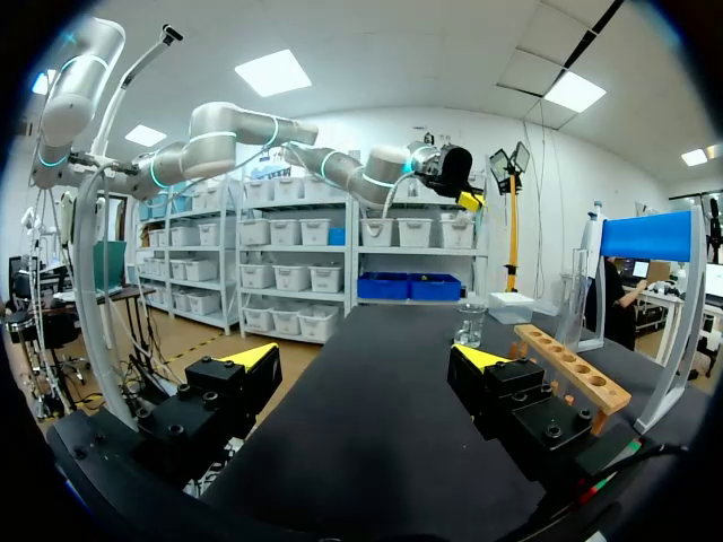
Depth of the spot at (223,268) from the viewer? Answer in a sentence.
From where the picture was taken, the spot at (223,268) is about 217 cm away.
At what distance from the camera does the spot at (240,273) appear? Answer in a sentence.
The camera sees the spot at (240,273) at a depth of 215 cm.
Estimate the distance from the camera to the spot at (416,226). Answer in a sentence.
The spot at (416,226) is at a depth of 189 cm.
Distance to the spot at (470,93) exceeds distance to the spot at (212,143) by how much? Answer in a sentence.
Compared with the spot at (212,143), the spot at (470,93) is farther from the lens by 148 cm.
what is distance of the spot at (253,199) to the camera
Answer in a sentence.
The image puts the spot at (253,199) at a depth of 212 cm.
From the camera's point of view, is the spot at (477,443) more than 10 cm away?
Yes
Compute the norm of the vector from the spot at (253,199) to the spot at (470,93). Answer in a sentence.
The real-world distance between the spot at (253,199) and the spot at (470,93) is approximately 253 cm.
